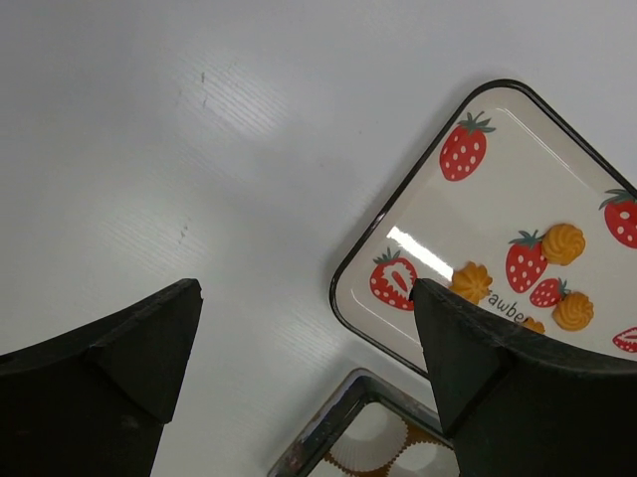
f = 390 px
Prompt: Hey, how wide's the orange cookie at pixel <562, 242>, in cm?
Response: about 4.3 cm

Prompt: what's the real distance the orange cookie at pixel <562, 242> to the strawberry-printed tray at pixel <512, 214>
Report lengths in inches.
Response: about 2.3 in

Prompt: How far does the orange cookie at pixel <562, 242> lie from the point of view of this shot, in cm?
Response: about 37.4 cm

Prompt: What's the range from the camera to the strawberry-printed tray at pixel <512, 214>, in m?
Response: about 0.370 m

